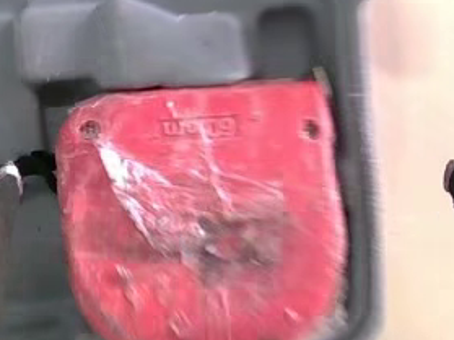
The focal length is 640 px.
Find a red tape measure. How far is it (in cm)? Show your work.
Location: (205, 223)
Endpoints: (65, 245), (344, 217)
Apparent size = sqrt((344 - 65)^2 + (245 - 217)^2) = 280 px
Physical size: about 5.6 cm
Distance = focal length * physical size / apparent size = 640 * 5.6 / 280 = 12.8 cm
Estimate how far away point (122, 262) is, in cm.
12.0
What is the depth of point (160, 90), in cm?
13.1
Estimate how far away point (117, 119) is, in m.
0.127
